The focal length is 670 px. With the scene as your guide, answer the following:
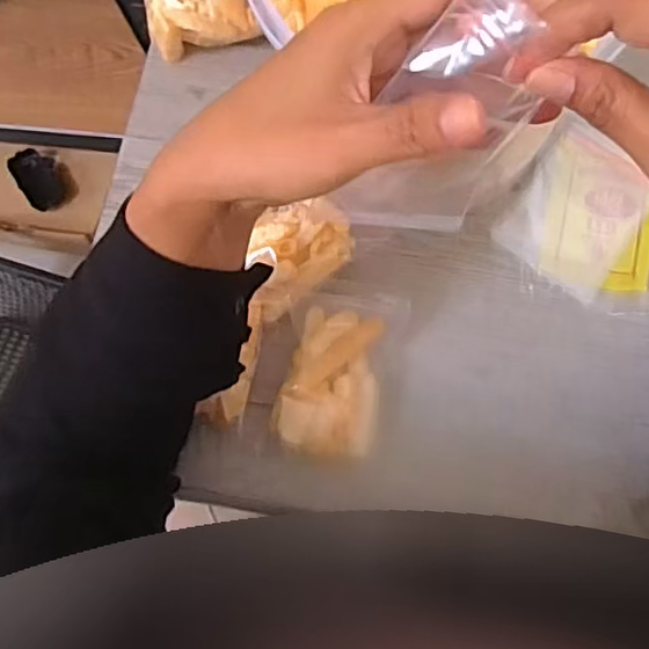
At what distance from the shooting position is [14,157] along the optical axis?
1091 millimetres

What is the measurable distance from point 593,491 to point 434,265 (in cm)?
18.1

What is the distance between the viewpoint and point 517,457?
1.462 ft

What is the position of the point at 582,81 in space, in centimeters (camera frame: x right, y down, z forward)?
(8.6, -8.1, 21.0)

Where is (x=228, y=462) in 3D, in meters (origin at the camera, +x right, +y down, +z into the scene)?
(-0.059, 0.086, 0.448)

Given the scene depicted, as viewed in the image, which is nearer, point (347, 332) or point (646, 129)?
point (646, 129)

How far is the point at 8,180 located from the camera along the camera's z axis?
3.564 feet

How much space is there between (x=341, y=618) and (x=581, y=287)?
263mm

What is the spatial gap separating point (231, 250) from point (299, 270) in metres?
0.143

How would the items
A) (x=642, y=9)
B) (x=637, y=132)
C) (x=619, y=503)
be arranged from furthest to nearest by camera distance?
(x=619, y=503) > (x=637, y=132) > (x=642, y=9)

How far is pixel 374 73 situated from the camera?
239 mm

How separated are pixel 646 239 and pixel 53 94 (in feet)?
2.381

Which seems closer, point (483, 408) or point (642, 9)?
point (642, 9)

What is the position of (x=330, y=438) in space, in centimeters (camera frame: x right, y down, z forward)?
(0.6, 6.9, 43.2)

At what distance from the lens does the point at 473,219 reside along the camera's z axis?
0.480 m

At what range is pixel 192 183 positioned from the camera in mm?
257

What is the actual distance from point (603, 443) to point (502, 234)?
0.513ft

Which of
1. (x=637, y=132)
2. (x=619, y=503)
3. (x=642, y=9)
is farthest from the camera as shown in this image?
(x=619, y=503)

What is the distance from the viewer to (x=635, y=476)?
42.9 cm

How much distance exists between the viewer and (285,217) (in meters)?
0.454

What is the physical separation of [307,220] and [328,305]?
5.9 centimetres

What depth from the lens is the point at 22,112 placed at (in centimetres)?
85.8

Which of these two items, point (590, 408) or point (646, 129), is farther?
point (590, 408)
